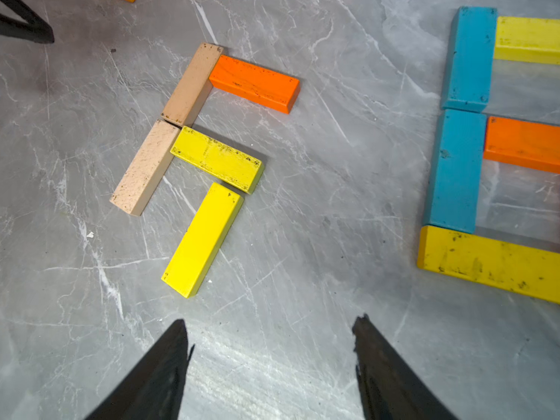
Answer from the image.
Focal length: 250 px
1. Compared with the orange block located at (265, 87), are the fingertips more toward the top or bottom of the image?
bottom
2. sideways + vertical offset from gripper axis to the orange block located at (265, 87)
left by 0.8 cm, then up by 6.1 cm
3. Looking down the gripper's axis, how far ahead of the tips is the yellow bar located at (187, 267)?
10.1 cm
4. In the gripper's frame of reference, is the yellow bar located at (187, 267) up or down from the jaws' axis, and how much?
down by 6.3 cm
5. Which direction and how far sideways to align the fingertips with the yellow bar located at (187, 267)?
left by 7.3 cm
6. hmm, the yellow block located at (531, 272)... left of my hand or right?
right
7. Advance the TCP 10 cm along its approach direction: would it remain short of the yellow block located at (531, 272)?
no
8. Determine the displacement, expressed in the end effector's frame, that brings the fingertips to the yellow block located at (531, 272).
right by 17.1 cm, then down by 3.3 cm, then forward by 6.6 cm
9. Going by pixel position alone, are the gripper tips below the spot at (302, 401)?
no
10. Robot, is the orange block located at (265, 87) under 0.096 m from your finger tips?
no
